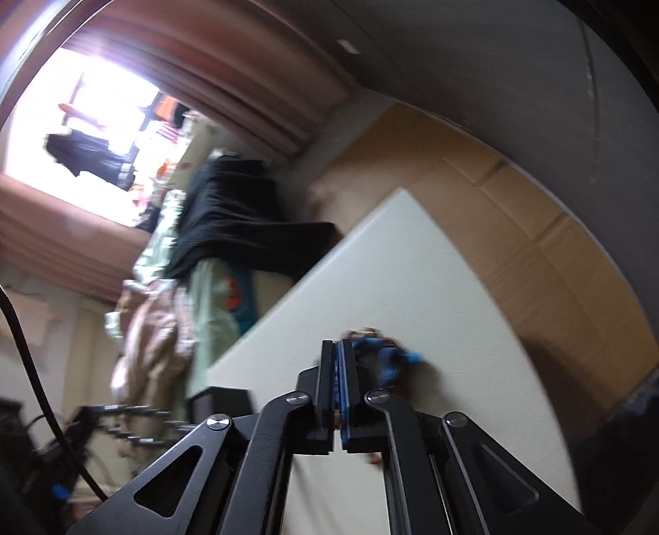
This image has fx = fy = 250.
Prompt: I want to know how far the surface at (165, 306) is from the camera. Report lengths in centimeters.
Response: 56.6 cm

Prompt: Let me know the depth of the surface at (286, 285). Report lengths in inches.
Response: 32.4 in

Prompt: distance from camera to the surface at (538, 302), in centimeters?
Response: 42.7 cm

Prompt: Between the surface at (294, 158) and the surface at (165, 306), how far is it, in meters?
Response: 1.224 m

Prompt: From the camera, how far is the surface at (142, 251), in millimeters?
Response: 1535 mm

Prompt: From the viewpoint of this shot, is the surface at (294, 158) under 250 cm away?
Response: yes

